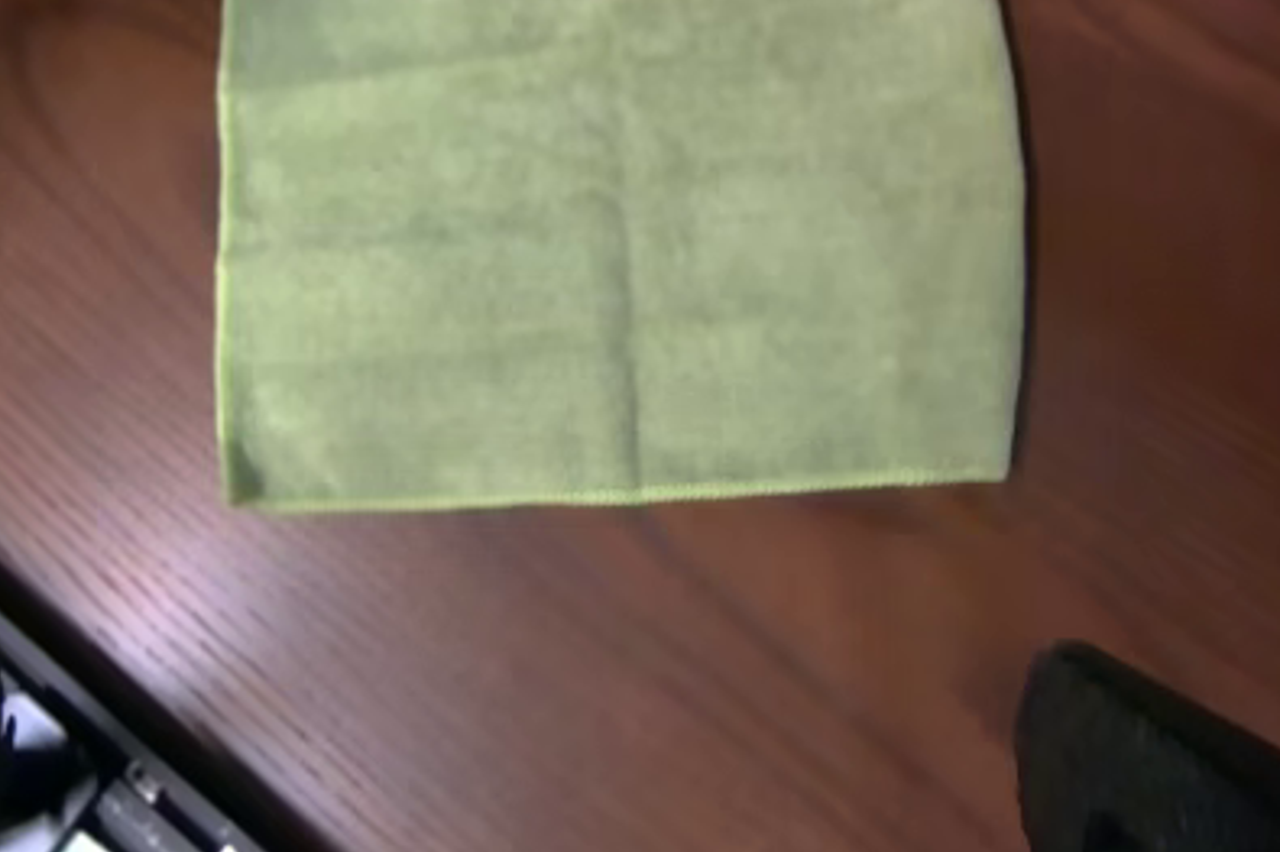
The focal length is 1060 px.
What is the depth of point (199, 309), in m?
0.392
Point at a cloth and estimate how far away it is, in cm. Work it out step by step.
Location: (623, 231)
Opposite edges: (221, 134), (1015, 134)
Size in pixels = 1015 − 221 = 794 px
True size ≈ 28.9 cm
Distance from the camera = focal length × true size ÷ size in pixels = 1060 × 28.9 ÷ 794 = 38.6 cm
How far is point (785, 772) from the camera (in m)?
0.332
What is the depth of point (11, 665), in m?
0.351
